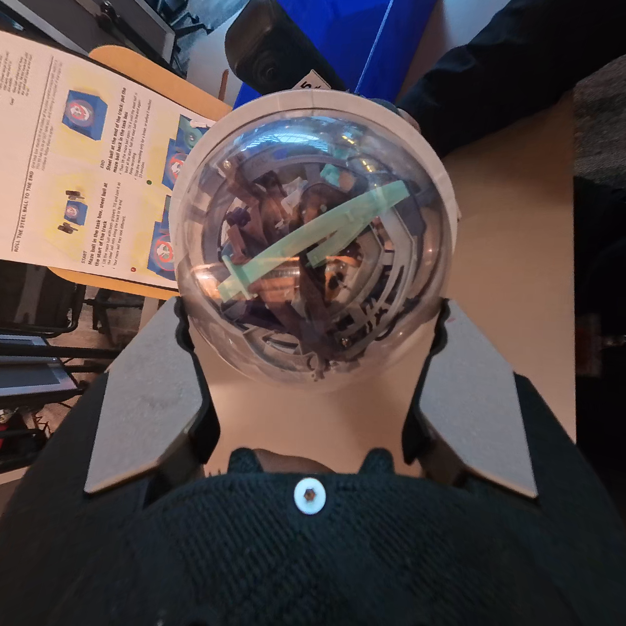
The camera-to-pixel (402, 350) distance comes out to 12.1cm.
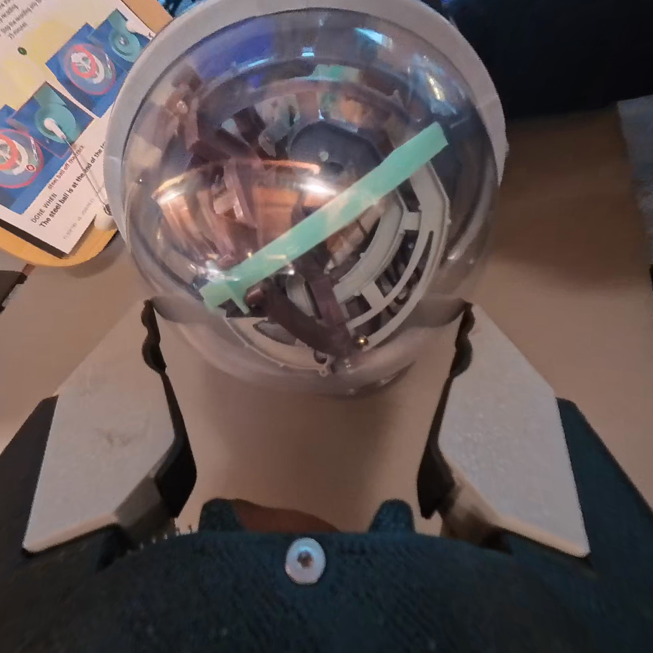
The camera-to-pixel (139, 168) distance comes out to 10.2cm.
